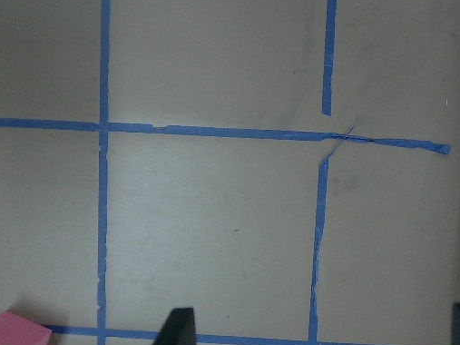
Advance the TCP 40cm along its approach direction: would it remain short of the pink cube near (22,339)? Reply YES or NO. NO
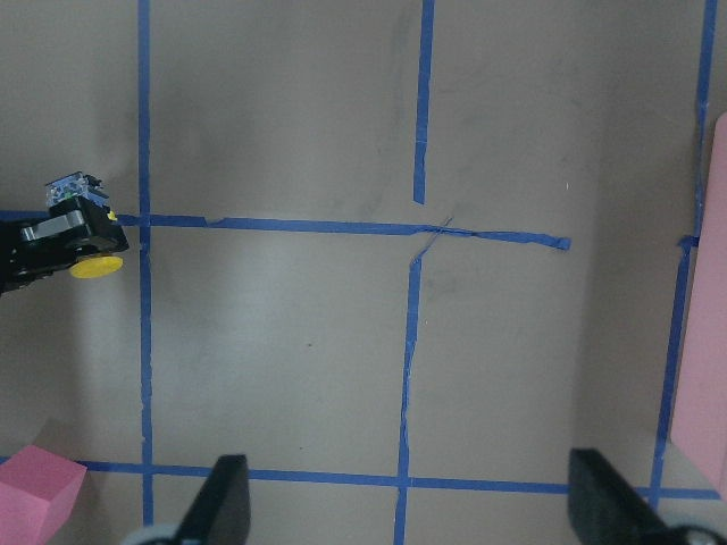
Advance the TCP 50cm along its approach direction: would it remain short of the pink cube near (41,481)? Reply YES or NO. NO
